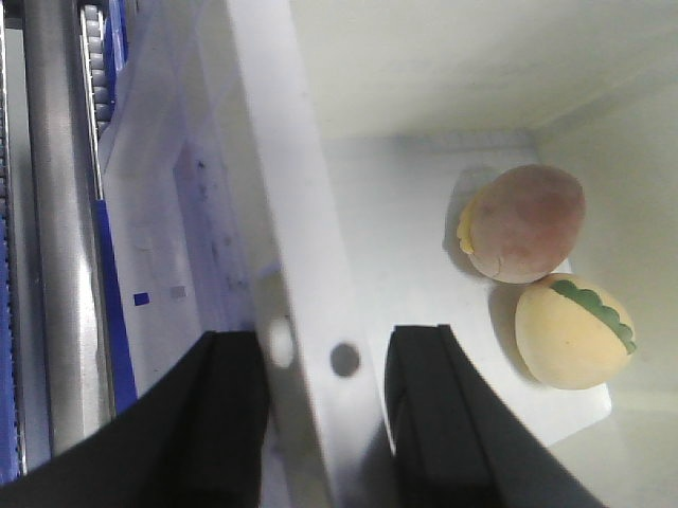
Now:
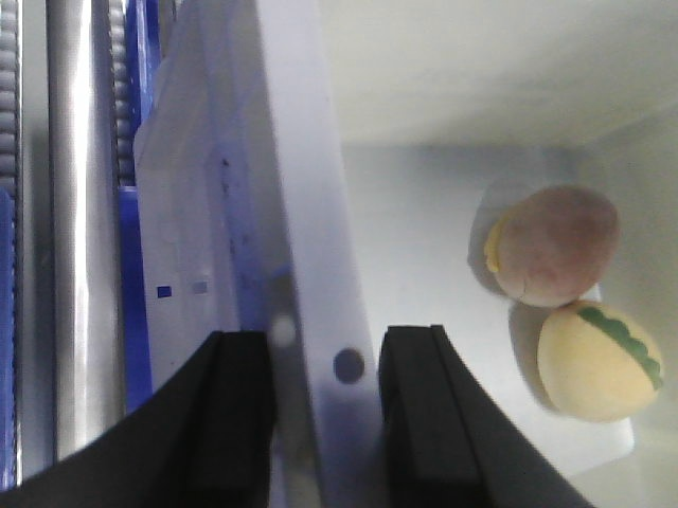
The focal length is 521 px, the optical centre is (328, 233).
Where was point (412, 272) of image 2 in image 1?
[388, 258]
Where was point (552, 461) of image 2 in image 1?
[535, 428]
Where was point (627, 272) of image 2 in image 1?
[594, 244]
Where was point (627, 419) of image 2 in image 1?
[604, 384]
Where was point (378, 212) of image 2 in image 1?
[352, 203]
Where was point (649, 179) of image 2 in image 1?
[608, 155]
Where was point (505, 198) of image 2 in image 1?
[474, 183]
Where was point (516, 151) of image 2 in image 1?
[481, 138]
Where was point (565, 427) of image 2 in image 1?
[545, 395]
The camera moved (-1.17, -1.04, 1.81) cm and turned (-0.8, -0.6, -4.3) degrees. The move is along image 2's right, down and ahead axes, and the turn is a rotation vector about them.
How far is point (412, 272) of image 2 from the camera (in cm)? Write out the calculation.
Match in image 1: (388, 258)
Lens distortion: small
Without the rotation = (388, 258) rotated by (0.8, 0.6, 4.3) degrees = (392, 255)
Shift in x = 392 - 412 = -20 px
Pixels from centre = 392 - 328 = 64 px
Depth = (focal length × move right - pixels from centre × move ahead) / shift = (521 × (-1.17) - 64 × 1.81) / (-20) = (-609.57 - 115.84) / (-20) = -725.41 / (-20) = 36.3 cm
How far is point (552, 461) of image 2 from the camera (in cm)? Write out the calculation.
Match in image 1: (535, 428)
Lens distortion: small
Without the rotation = (535, 428) rotated by (0.8, 0.6, 4.3) degrees = (525, 436)
Shift in x = 525 - 552 = -27 px
Pixels from centre = 525 - 328 = 197 px
Depth = (focal length × move right - pixels from centre × move ahead) / shift = (521 × (-1.17) - 197 × 1.81) / (-27) = (-609.57 - 356.57) / (-27) = -966.14 / (-27) = 35.8 cm
